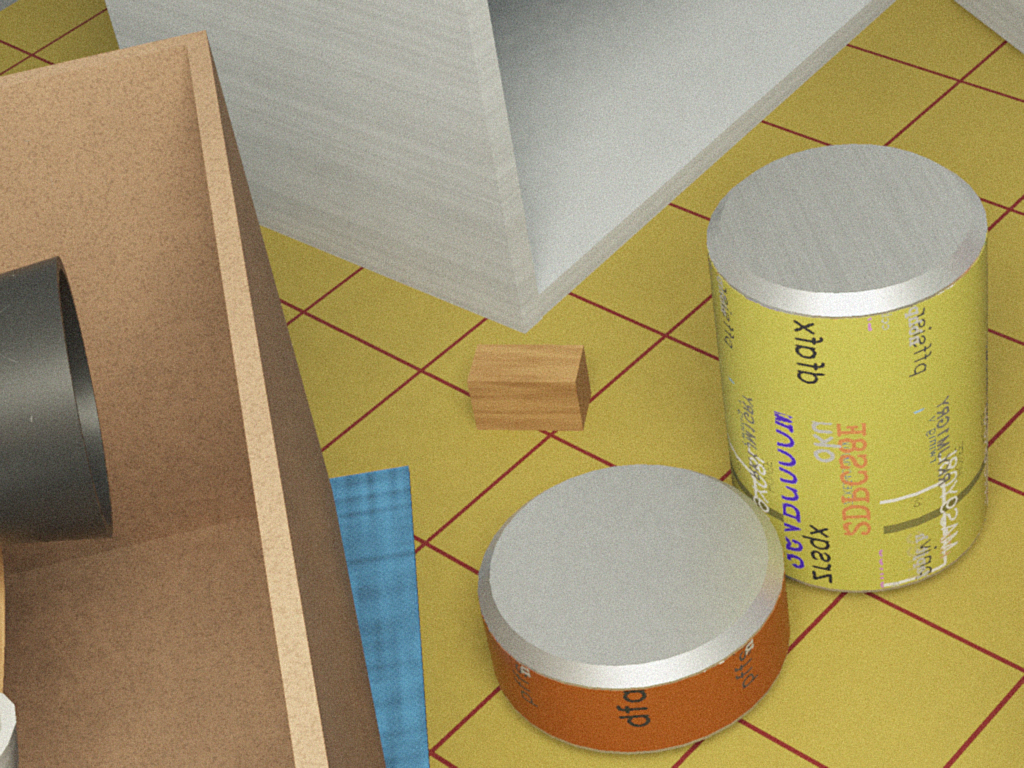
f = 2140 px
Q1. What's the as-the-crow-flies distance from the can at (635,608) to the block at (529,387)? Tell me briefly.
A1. Around 12 centimeters.

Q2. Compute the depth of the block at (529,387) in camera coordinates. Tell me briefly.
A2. Roughly 68 centimeters from the viewpoint.

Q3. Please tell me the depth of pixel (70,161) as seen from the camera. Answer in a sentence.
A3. I'd estimate 58 centimeters.

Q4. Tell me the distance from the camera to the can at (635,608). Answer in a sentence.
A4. Its depth is about 57 centimeters.

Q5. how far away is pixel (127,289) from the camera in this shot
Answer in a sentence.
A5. I'd say 61 centimeters.

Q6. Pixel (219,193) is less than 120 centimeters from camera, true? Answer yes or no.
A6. Yes

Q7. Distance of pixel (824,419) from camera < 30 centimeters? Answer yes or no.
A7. No

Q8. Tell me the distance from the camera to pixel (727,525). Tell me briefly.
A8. 59 centimeters.

